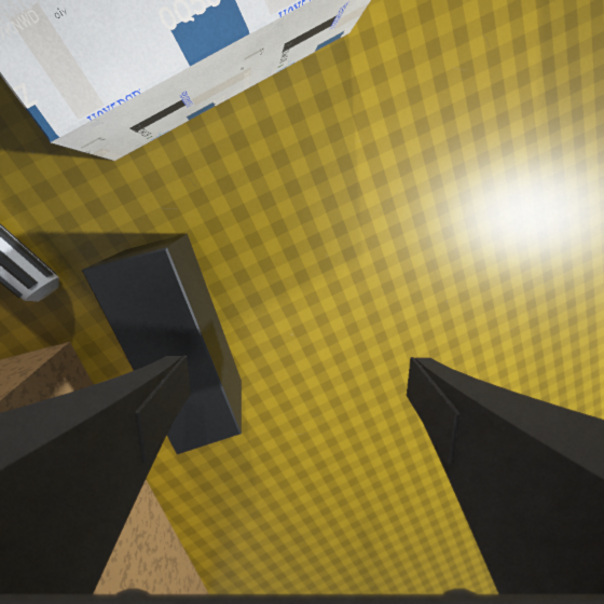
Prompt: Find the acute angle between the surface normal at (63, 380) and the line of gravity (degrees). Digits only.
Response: 90

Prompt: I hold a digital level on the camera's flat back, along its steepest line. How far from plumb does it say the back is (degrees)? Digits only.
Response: 68

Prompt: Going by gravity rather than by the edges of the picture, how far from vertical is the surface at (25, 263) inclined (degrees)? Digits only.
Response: 38

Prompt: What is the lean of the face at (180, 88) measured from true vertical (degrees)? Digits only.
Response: 0

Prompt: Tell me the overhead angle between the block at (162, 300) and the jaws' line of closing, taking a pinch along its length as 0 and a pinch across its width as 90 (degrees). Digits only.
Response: 76

